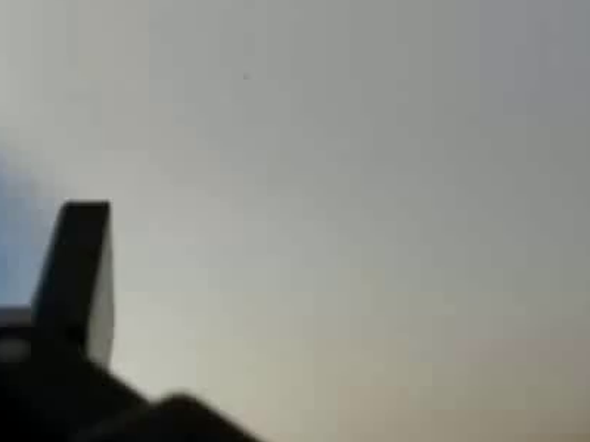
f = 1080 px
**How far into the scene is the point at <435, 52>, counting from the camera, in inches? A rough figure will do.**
18 inches

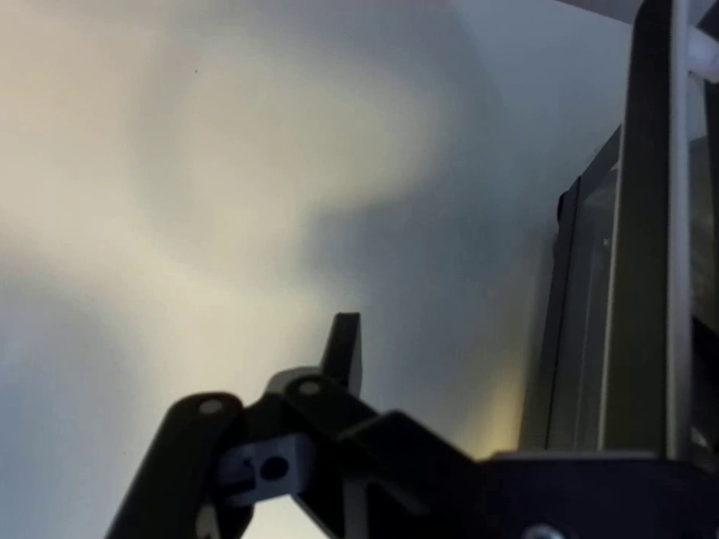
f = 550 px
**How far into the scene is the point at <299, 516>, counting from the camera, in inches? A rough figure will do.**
9 inches

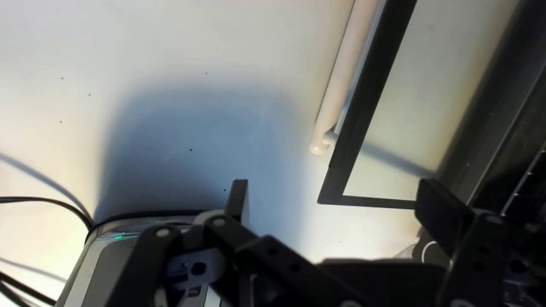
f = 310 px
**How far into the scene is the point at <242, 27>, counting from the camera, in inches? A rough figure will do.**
12 inches

